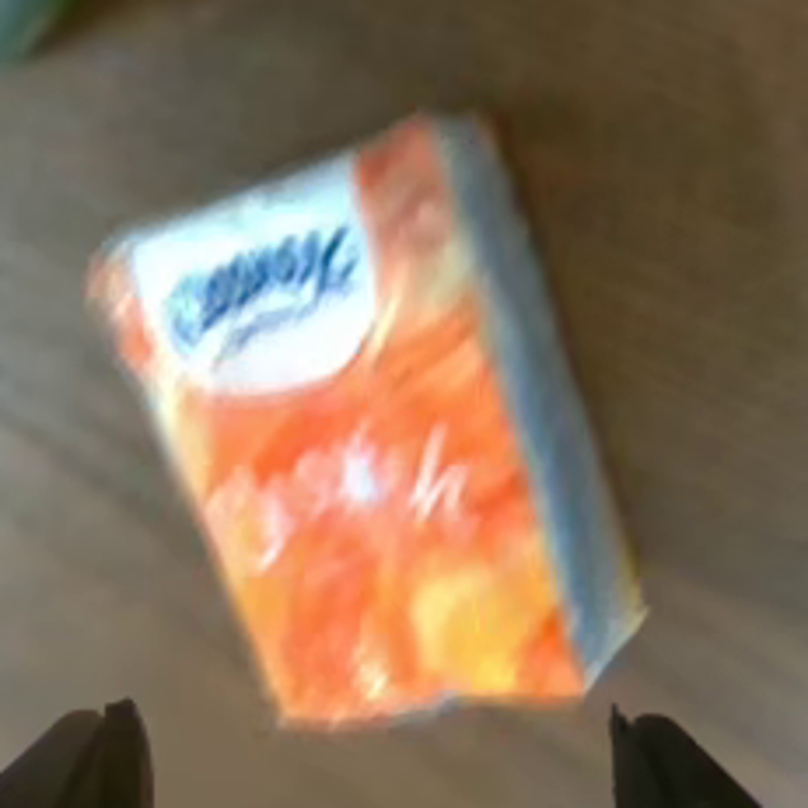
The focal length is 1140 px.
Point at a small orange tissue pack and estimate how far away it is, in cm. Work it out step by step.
Pixel: (327, 309)
Endpoints: (279, 185), (483, 698)
Span in the image = sqrt((483 - 279)**2 + (698 - 185)**2) = 552 px
Real span ~ 6.8 cm
Distance from the camera = focal length * real span / span in the image = 1140 * 6.8 / 552 = 14.0 cm
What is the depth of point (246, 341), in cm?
14.2
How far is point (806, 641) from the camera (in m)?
0.155
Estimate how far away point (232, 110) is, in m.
0.165
